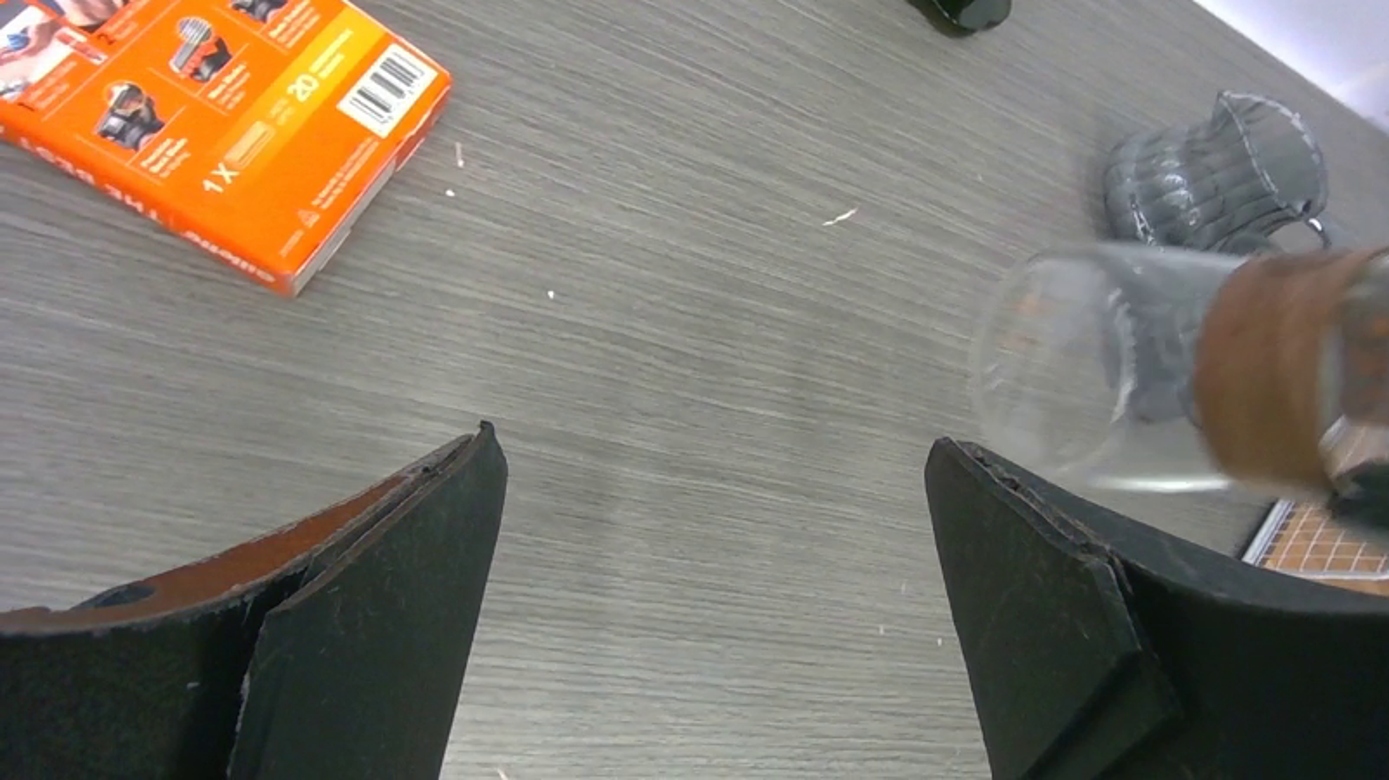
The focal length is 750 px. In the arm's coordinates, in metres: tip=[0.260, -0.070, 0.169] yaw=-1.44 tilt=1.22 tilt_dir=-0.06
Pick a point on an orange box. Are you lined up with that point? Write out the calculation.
Orange box: pixel (212, 91)
Where the gripper would land if lowered straight down: (532, 523)
Error right in the picture ≈ -0.123 m
Error up in the picture ≈ 0.132 m
Picture right, in the arm's axes = (cos(yaw), sin(yaw)) = (cos(-1.44), sin(-1.44)) = (0.130, -0.991)
Picture up, in the arm's axes = (-sin(yaw), cos(yaw)) = (0.991, 0.130)
Move = error right * picture right + error up * picture up = -0.123 * (0.130, -0.991) + 0.132 * (0.991, 0.130) = (0.115, 0.139) m
Goal = tip + move = (0.260, -0.070) + (0.115, 0.139) = (0.375, 0.069) m
Distance to move = sqrt(0.115^2 + 0.139^2) = 0.180 m
Lined up (within 0.02 m)? 0.180 >= 0.02, so no
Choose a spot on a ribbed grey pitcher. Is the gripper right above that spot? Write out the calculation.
Ribbed grey pitcher: pixel (1218, 181)
Where the gripper would land if lowered straight down: (532, 523)
Error right in the picture ≈ 0.361 m
Error up in the picture ≈ 0.204 m
Picture right, in the arm's axes = (cos(yaw), sin(yaw)) = (cos(-1.44), sin(-1.44)) = (0.130, -0.991)
Picture up, in the arm's axes = (-sin(yaw), cos(yaw)) = (0.991, 0.130)
Move = error right * picture right + error up * picture up = 0.361 * (0.130, -0.991) + 0.204 * (0.991, 0.130) = (0.249, -0.331) m
Goal = tip + move = (0.260, -0.070) + (0.249, -0.331) = (0.509, -0.401) m
Distance to move = sqrt(0.249^2 + (-0.331)^2) = 0.414 m
Lined up (within 0.02 m)? 0.414 >= 0.02, so no
